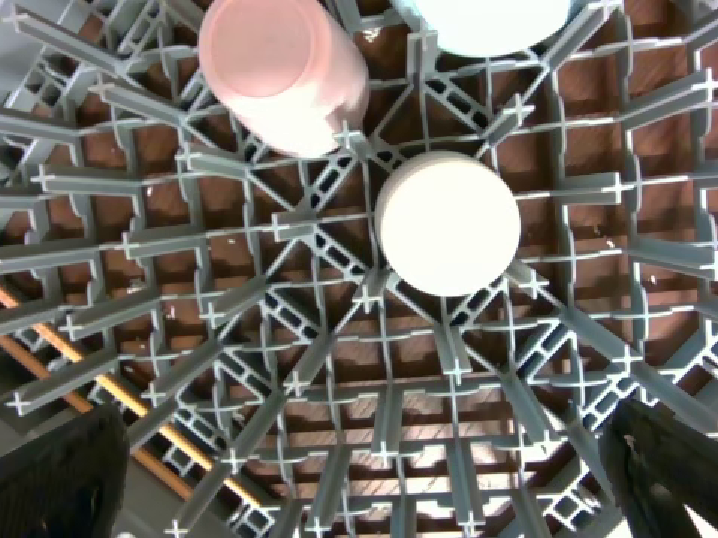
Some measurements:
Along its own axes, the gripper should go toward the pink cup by 3.2 centimeters left and 6.6 centimeters up.
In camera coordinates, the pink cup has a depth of 19.3 centimeters.
